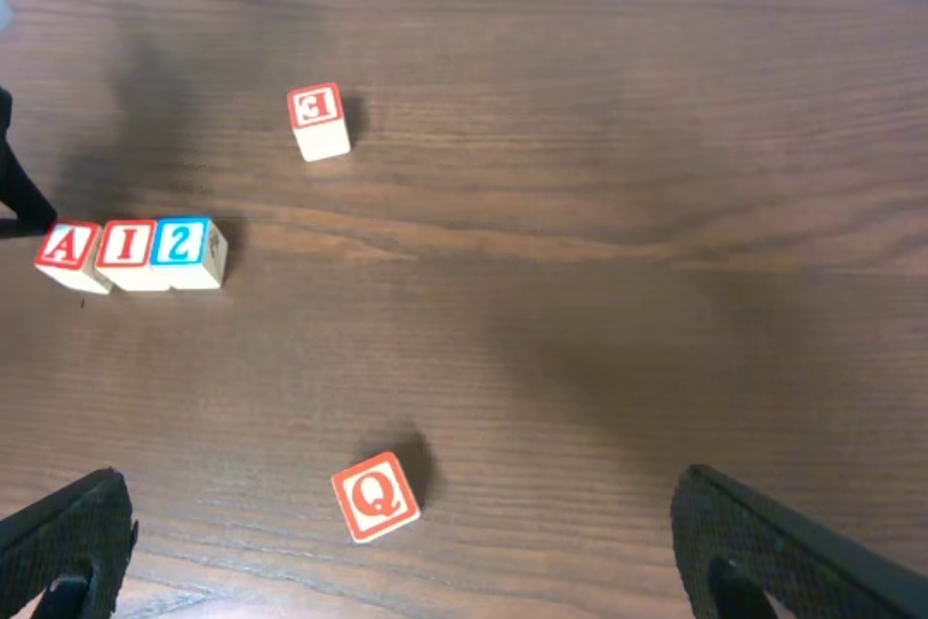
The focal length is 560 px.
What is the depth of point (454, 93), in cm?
35.9
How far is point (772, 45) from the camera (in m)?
0.351
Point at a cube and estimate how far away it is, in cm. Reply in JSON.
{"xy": [317, 110], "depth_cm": 32.5}
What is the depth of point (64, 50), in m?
0.407
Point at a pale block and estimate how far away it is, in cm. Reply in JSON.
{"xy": [189, 243], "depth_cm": 29.8}
